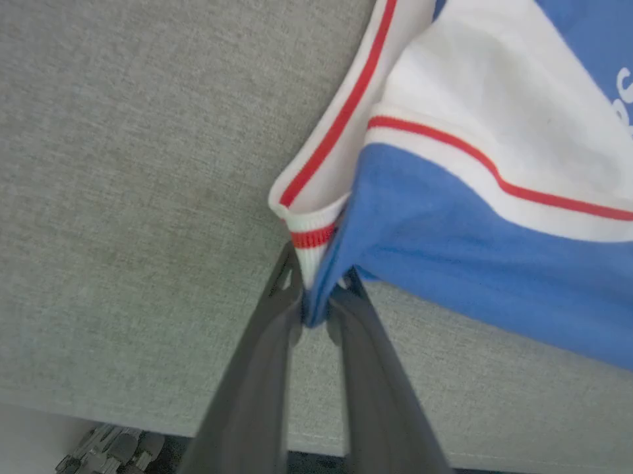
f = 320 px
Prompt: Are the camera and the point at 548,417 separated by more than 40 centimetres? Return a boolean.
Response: false

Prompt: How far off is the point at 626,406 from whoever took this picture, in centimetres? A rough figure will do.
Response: Its depth is about 20 centimetres.

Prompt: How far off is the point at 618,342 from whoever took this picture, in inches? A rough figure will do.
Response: 7 inches from the camera.

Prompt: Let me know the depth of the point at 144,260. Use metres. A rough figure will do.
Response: Depth: 0.11 metres.

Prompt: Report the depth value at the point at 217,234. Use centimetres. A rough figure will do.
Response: Maybe 11 centimetres.

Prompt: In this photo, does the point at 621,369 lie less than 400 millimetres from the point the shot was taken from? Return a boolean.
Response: true

